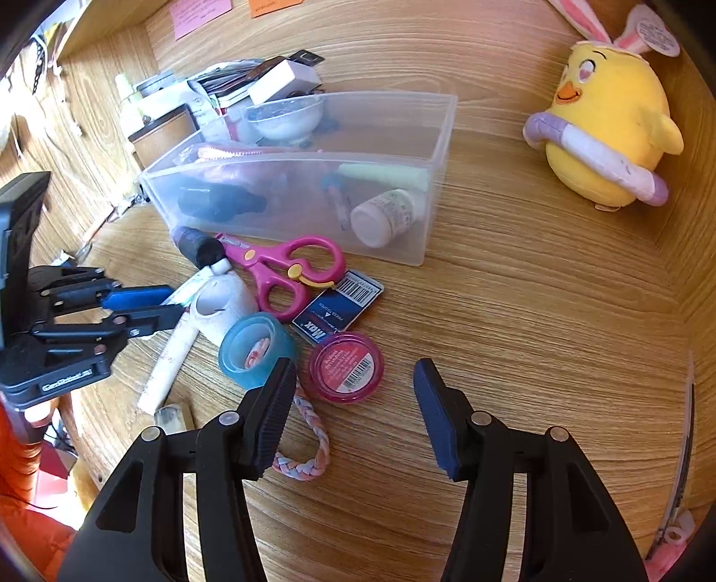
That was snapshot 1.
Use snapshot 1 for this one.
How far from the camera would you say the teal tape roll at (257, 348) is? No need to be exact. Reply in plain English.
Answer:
Roughly 0.13 m.
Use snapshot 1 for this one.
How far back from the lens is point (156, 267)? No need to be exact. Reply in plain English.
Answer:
Around 0.22 m.
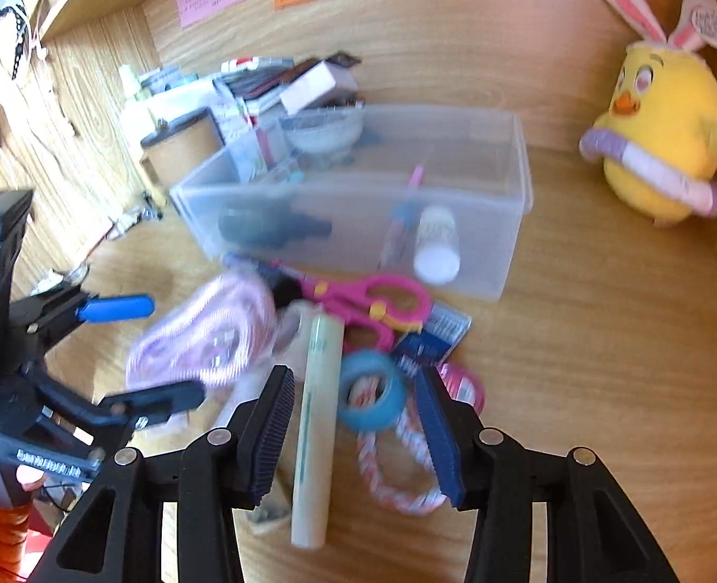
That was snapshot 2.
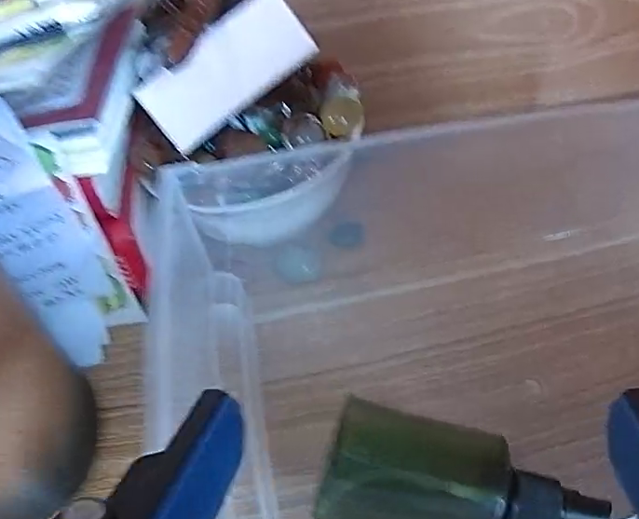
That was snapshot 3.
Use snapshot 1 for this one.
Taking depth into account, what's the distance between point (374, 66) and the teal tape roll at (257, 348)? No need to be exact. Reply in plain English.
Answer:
I get 0.36 m.
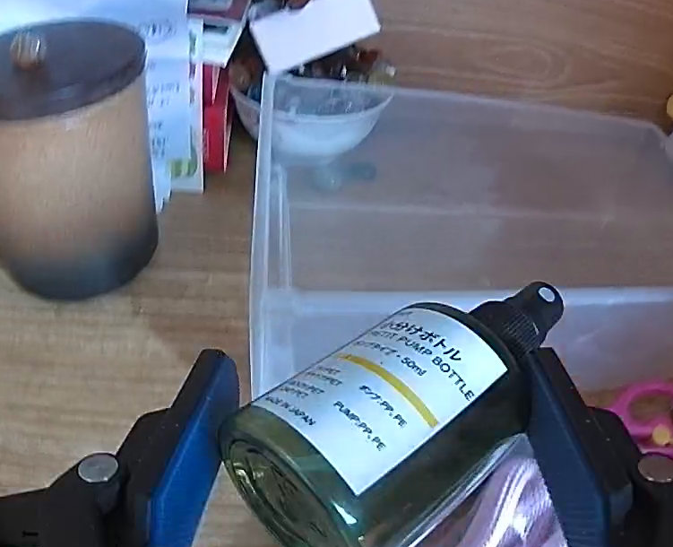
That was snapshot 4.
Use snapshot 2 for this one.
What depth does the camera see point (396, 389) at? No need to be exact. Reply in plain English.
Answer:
The depth is 0.15 m.
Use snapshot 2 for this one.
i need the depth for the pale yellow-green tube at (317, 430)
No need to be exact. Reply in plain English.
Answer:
Maybe 0.13 m.
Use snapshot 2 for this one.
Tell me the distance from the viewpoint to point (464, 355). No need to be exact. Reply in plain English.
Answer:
Maybe 0.17 m.
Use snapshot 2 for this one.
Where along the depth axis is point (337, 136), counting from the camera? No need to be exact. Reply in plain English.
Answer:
0.32 m, roughly.
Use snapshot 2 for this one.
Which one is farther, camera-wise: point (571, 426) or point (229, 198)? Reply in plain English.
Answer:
Point (229, 198) is the farther one.
